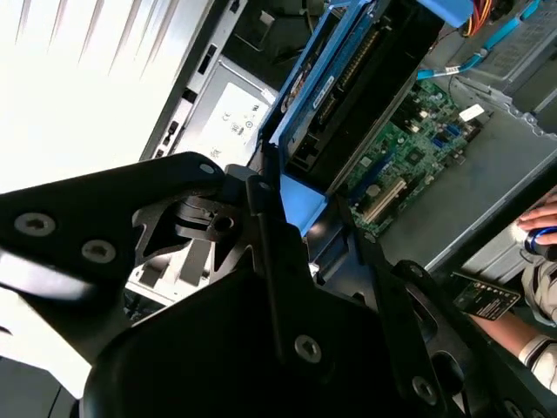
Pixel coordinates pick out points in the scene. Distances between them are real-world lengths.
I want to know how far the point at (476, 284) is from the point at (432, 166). Approximately 0.266 metres.
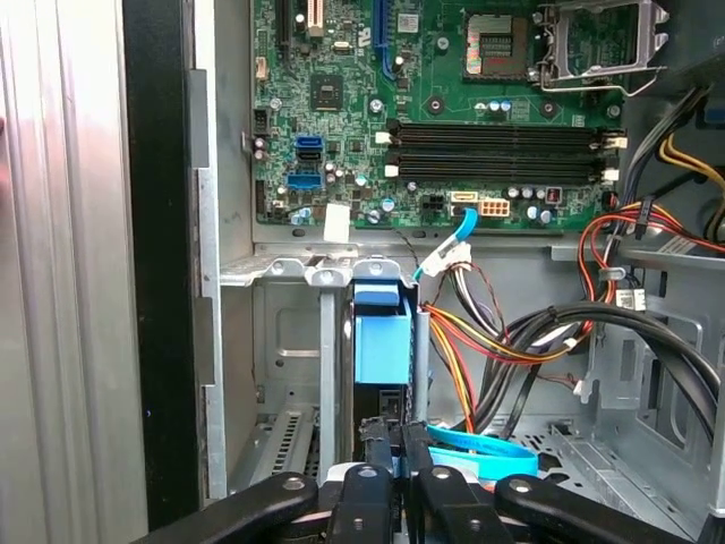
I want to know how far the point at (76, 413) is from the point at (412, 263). Approximately 0.285 metres.
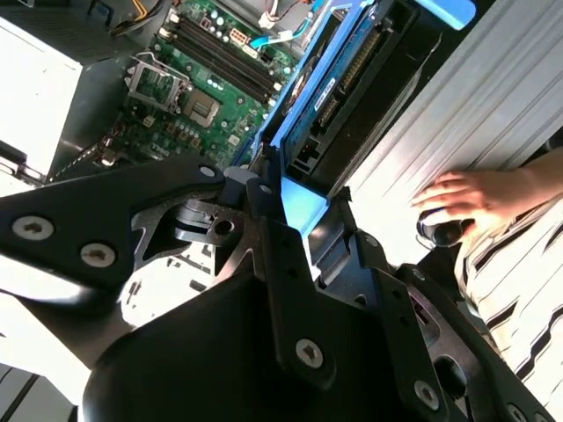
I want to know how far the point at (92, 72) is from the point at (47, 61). Approximately 0.038 metres.
